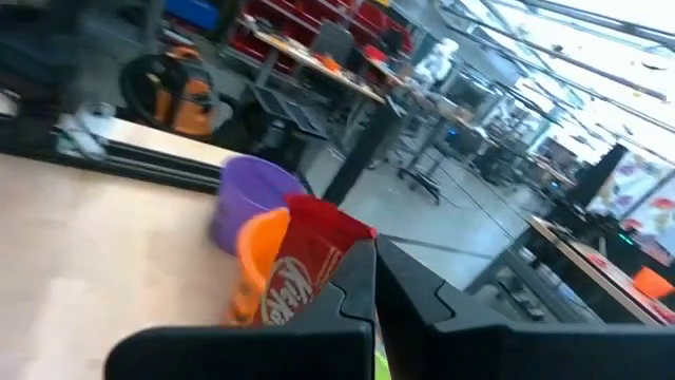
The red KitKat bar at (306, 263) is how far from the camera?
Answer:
124 mm.
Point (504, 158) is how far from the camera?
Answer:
4905 mm.
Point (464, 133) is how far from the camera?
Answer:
4487 mm.
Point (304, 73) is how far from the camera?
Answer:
3627 mm.
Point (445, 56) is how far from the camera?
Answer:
3489 mm.
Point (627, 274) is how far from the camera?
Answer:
2510 mm.
